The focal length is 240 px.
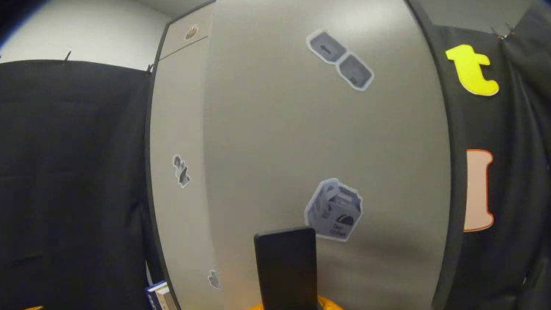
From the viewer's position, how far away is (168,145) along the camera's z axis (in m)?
0.416

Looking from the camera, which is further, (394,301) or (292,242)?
(394,301)

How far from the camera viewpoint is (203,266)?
1.219ft

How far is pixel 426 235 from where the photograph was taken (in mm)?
209

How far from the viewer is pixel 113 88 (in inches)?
47.22

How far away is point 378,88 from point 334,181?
0.115 metres

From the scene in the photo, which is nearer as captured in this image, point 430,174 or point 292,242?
point 292,242

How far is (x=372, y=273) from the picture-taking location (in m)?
0.227

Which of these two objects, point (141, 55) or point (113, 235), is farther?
point (141, 55)

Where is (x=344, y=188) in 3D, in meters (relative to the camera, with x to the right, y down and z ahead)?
(0.066, 0.036, 0.217)

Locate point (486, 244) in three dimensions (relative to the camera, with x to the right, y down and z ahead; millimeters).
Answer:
(757, 317, 530)

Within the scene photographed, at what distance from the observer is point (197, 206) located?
0.373 meters

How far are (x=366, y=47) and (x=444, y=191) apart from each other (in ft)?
0.640

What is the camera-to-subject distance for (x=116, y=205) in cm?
106.9

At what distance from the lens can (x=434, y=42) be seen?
21.9cm

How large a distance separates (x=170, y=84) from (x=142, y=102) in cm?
100.0

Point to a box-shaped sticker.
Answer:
(334, 210)

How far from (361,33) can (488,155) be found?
74.5cm
